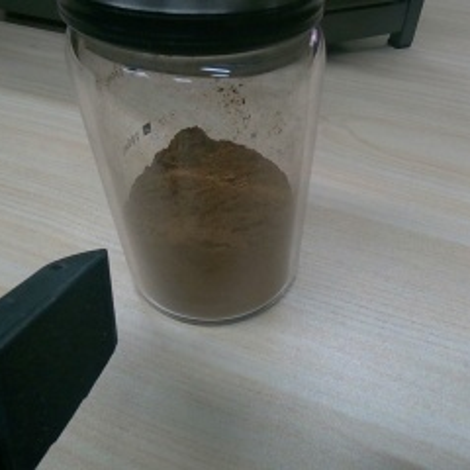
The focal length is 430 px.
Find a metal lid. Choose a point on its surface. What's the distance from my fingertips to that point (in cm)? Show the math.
Where the fingertips would meet: at (309, 259), depth ≈ 11.2 cm
Metal lid: at (165, 26), depth ≈ 10.3 cm
Ahead = object depth - fingertip depth = 10.3 - 11.2 = -0.9 cm
Right of the fingertips ≈ -3.6 cm
Down from the fingertips ≈ -5.7 cm
Straight-line distance = √(ahead² + right² + down²) = √((-0.9)² + (-3.6)² + (-5.7)²) = 6.8 cm
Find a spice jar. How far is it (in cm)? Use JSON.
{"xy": [196, 73], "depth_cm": 11.0}
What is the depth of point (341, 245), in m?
0.22
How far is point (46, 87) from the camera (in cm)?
32.3
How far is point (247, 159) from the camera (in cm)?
12.9
